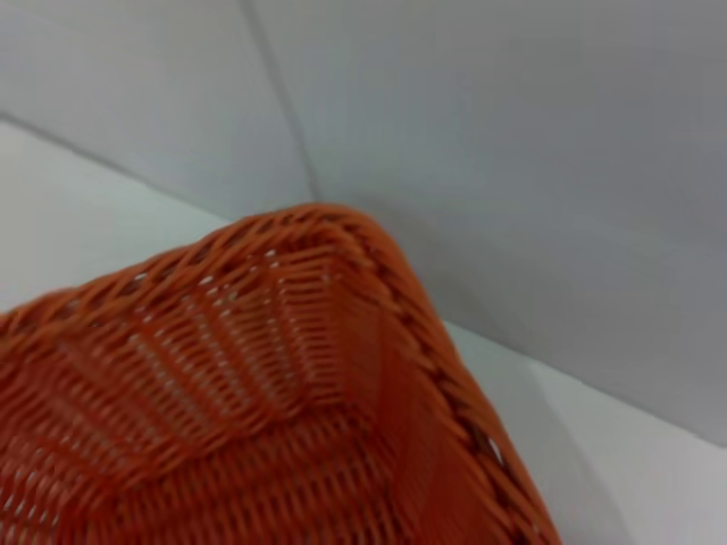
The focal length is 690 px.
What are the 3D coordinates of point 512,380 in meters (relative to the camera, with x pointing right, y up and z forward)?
(0.073, -0.055, 0.357)

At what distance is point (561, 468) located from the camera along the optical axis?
1.072 feet

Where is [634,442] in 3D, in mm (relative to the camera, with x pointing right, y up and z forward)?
(125, -80, 329)

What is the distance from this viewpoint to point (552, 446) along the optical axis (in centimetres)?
33.3

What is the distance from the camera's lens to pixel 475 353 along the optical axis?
36.9 centimetres

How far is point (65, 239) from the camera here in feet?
1.45

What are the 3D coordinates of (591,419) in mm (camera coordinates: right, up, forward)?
(108, -71, 339)

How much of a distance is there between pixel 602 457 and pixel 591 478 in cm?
1.2

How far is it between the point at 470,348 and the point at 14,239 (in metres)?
0.30

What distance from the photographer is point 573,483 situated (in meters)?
0.32

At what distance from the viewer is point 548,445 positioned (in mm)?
334

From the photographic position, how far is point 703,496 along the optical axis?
0.31m

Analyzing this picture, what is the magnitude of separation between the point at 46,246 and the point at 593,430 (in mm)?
344

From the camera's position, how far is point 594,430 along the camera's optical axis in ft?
1.10

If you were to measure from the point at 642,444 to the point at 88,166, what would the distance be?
0.39m

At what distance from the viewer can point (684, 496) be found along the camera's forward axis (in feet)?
1.02
